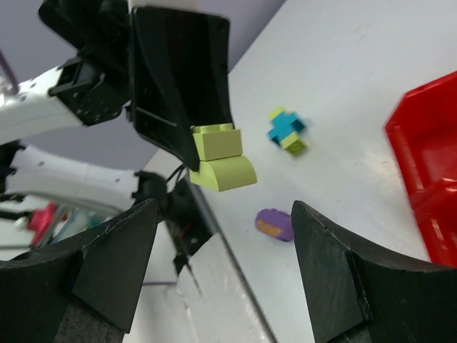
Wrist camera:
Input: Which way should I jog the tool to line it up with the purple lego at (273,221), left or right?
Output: right
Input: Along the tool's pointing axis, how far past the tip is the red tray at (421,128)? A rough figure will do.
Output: 19 cm
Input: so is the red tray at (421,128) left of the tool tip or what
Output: no
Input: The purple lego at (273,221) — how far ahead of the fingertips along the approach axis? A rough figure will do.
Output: 14 cm
